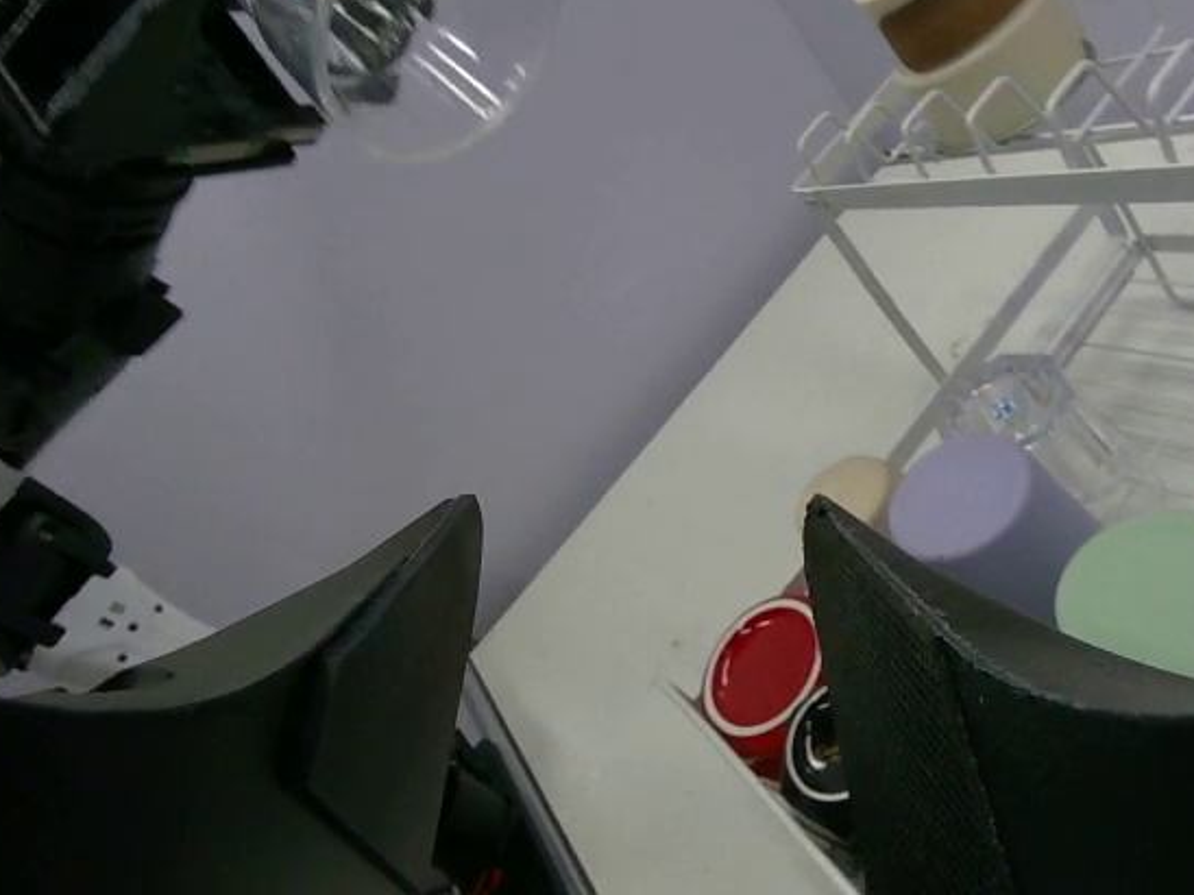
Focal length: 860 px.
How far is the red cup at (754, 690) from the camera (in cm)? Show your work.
Actual size ≈ 7.2 cm
Edge pixels: (730, 743), (798, 600)
Size in the image = √((798 - 730)² + (743 - 600)²) = 158 px
Depth = focal length · actual size / size in the image = 860 · 7.2 / 158 = 39.2 cm
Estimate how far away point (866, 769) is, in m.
0.101
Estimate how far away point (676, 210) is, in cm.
93.5
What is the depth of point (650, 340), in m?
0.945
